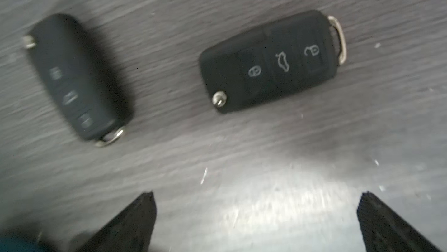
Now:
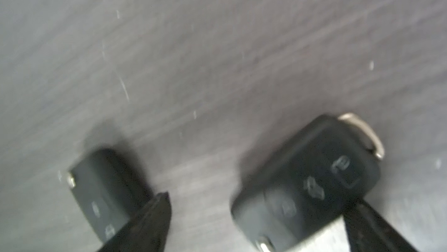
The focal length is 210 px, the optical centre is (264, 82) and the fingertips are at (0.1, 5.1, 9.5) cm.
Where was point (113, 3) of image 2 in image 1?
out of view
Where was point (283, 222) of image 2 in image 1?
[244, 81]
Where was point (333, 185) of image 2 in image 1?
[298, 65]
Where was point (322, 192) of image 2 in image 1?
[288, 67]
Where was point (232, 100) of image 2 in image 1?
out of view
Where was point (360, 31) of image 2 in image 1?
out of view
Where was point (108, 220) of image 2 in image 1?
[70, 83]
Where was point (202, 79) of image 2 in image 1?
out of view
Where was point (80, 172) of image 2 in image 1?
[41, 33]
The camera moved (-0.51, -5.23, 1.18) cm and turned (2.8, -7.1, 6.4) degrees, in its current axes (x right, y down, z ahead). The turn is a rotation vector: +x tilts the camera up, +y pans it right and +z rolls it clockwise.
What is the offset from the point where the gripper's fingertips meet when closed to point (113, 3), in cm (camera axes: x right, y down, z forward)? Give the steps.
In image 1: out of view, so can't triangulate
Estimated depth ≈ 12.0 cm
Right of the camera ≈ -8.6 cm
Down from the camera ≈ -4.3 cm
From the fingertips = (right, down, depth) − fingertips = (-8.6, -4.3, 12.0) − (0.1, 5.1, 9.5) = (-8.7, -9.4, 2.5) cm
Would the fingertips close on that exact spot? no
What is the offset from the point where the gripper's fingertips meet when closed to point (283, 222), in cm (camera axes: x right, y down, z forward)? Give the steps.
In image 1: (244, 81)
Lens distortion: small
Corrected for the turn = (244, 81) rotated by (-2.8, 7.1, -6.4) degrees = (271, 92)
Parallax in y = 92 − 222 = -130 px
Pixels from centre = 92 − 82 = 10 px
Depth = (focal length × move down − pixels from centre × move ahead) / parallax = (210 × (-5.23) − 10 × 1.18) / (-130) = (-1098.3 − 11.8) / (-130) = -1110.1 / (-130) = 8.5 cm
Right of the camera ≈ 0.8 cm
Down from the camera ≈ 5.3 cm
From the fingertips = (right, down, depth) − fingertips = (0.8, 5.3, 8.5) − (0.1, 5.1, 9.5) = (0.7, 0.2, -1.0) cm
Would the fingertips close on that exact spot? yes
